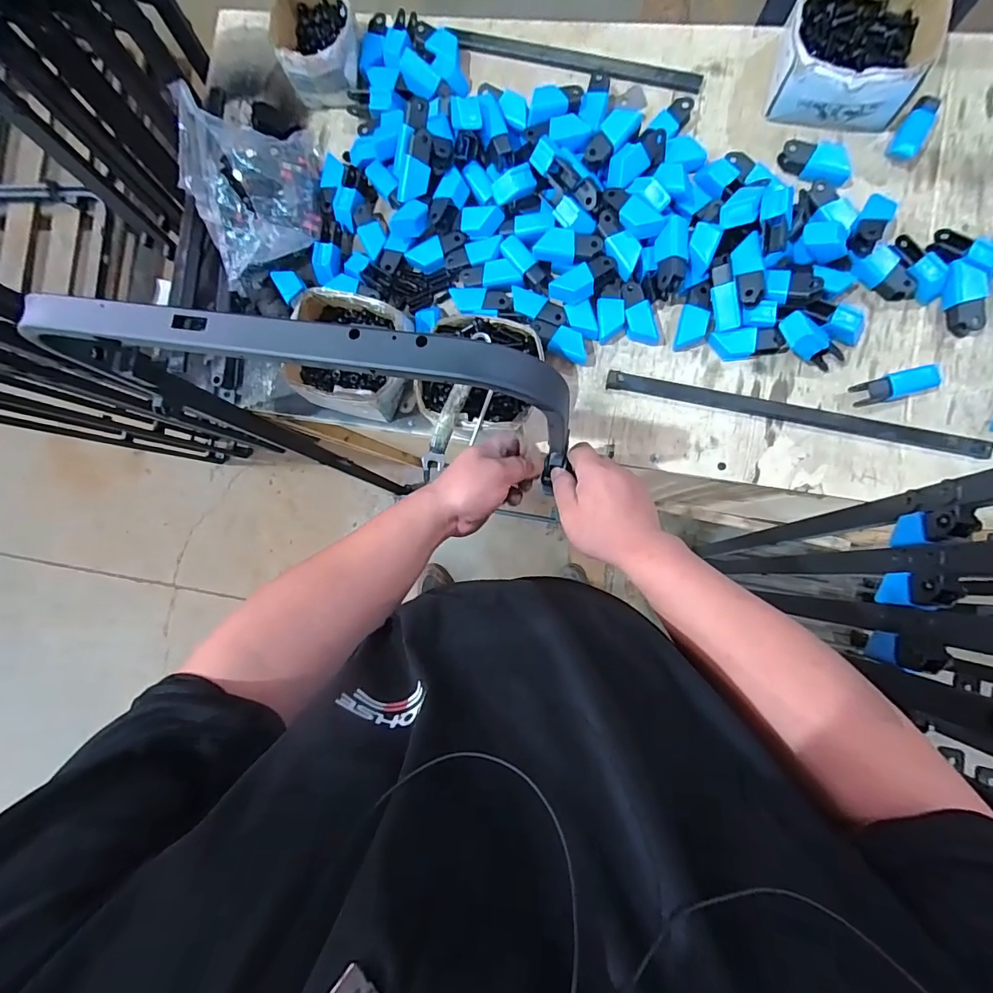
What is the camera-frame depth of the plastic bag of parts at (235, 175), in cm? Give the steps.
Edges: (179, 80), (269, 264)
Physical size across the view ≈ 27.8 cm
Size in the image = sqrt((269 - 179)^2 + (264 - 80)^2) = 205 px
Focal length ≈ 470 px
Distance = focal length * physical size / size in the image = 470 * 27.8 / 205 = 63.7 cm
